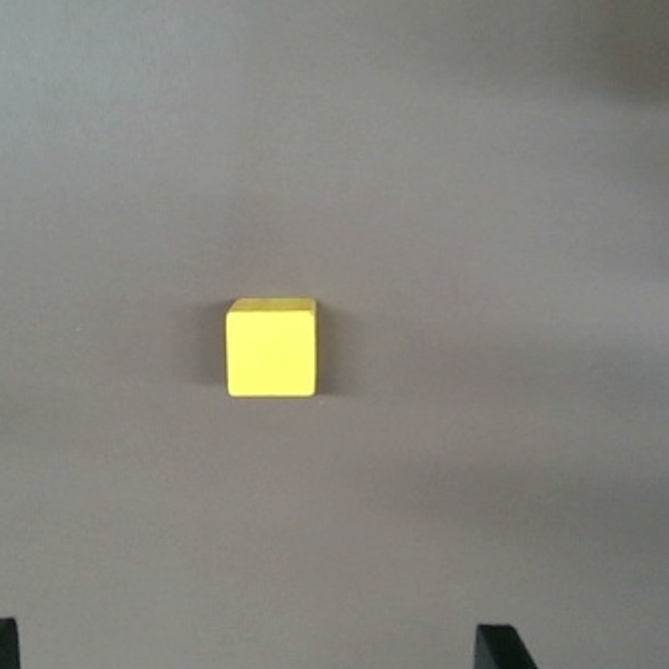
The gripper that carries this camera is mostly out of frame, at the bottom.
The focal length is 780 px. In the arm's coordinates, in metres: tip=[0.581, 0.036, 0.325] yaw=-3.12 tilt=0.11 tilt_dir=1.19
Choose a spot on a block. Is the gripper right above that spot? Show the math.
Block: pixel (271, 347)
Going straight down, the gripper lands at: (301, 360)
Offset right in the picture ≈ -0.018 m
Offset up in the picture ≈ 0.008 m
Picture right, in the arm's axes = (cos(yaw), sin(yaw)) = (cos(-3.12), sin(-3.12)) = (-1.000, -0.022)
Picture up, in the arm's axes = (-sin(yaw), cos(yaw)) = (0.022, -1.000)
Move = offset right * picture right + offset up * picture up = -0.018 * (-1.000, -0.022) + 0.008 * (0.022, -1.000) = (0.018, -0.008) m
Target = tip + move = (0.581, 0.036) + (0.018, -0.008) = (0.599, 0.028) m
Length of the move = sqrt(0.018^2 + (-0.008)^2) = 0.01970 m
Lined up (within 0.02 m)? 0.01970 < 0.02, so yes
